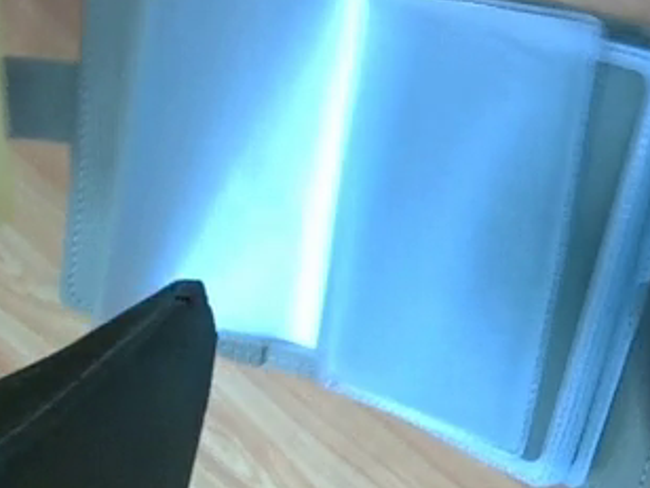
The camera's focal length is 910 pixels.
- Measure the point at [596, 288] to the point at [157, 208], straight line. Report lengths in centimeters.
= 10.1
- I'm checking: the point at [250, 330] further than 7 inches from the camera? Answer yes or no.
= Yes
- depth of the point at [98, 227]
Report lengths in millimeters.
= 227
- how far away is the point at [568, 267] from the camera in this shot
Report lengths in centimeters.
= 17.8
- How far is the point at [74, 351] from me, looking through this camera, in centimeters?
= 11.5
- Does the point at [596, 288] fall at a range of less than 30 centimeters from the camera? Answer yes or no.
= Yes
